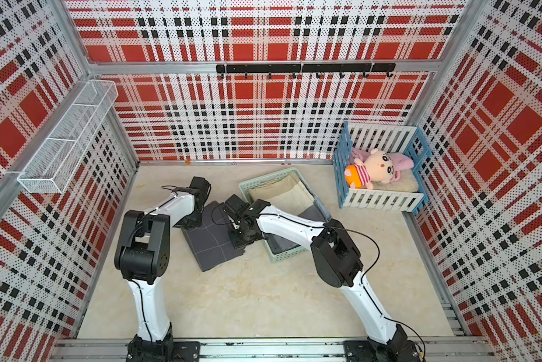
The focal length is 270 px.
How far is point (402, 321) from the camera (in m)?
0.658
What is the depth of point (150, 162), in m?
1.297
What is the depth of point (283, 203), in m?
1.024
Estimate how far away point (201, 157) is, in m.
1.283
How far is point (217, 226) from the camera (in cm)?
100.0
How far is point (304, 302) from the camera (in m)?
0.851
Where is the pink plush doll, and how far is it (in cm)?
(368, 167), 98.6 cm
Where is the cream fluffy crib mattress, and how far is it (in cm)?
(407, 181), 104.9 cm
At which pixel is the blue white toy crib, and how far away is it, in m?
(411, 139), 1.114 m
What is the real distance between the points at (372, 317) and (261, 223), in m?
0.337
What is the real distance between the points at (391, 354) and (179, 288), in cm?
62.0
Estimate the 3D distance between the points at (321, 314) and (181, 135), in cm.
88.7
